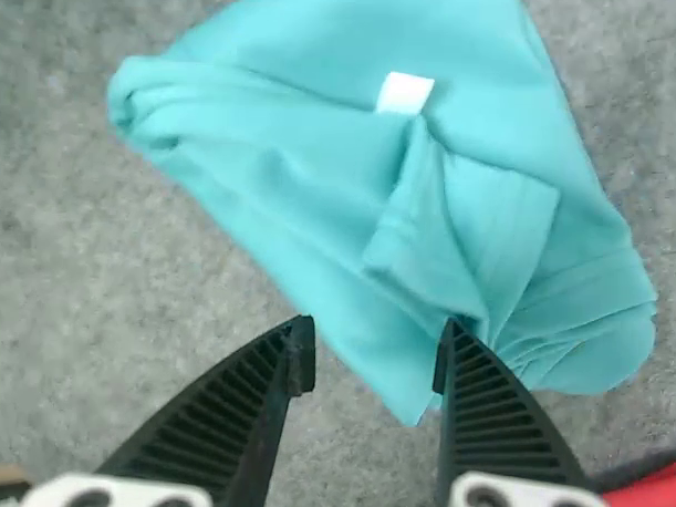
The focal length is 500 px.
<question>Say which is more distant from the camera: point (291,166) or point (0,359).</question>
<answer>point (0,359)</answer>
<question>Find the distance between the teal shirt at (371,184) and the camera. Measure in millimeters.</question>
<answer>around 149 mm</answer>
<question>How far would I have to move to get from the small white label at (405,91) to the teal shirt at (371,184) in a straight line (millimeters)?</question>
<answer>around 37 mm</answer>
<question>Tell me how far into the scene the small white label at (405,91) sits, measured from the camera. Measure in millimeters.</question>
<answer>around 163 mm</answer>
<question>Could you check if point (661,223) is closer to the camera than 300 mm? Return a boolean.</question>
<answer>true</answer>
